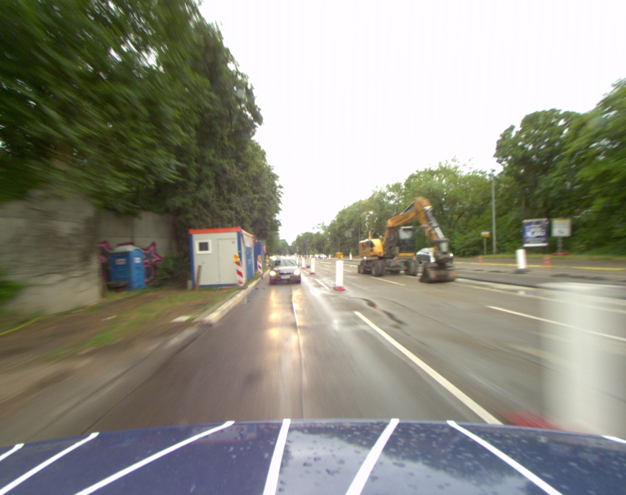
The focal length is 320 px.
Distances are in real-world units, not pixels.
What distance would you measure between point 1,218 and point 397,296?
1233cm

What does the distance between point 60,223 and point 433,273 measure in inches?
558

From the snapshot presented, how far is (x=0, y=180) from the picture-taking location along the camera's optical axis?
7.59m

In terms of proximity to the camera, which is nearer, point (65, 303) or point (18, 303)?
point (18, 303)

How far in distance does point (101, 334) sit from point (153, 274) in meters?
11.4

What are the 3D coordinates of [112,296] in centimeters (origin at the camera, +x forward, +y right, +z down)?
(1283, -855, 207)

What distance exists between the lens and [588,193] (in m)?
32.1

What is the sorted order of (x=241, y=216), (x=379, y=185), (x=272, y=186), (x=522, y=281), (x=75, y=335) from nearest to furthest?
(x=75, y=335) → (x=522, y=281) → (x=241, y=216) → (x=272, y=186) → (x=379, y=185)

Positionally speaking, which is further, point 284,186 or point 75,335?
point 284,186

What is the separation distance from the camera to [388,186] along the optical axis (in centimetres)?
7331

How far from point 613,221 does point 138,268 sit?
113ft

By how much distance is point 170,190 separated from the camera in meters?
17.9

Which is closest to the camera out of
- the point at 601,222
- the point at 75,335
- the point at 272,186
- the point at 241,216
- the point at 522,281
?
the point at 75,335

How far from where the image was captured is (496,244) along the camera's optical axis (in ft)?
127

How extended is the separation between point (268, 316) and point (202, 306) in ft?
10.00

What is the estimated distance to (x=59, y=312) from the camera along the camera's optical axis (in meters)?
8.69

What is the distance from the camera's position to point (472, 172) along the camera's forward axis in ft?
163

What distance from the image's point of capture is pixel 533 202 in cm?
3741

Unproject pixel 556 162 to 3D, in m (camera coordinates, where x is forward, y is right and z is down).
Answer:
(32.48, 22.66, -7.91)

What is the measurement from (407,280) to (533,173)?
95.5 feet

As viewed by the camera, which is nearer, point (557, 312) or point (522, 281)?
point (557, 312)

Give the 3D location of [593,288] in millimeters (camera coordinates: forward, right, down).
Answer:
(11945, 9656, 1464)

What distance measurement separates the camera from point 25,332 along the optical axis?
7065 mm
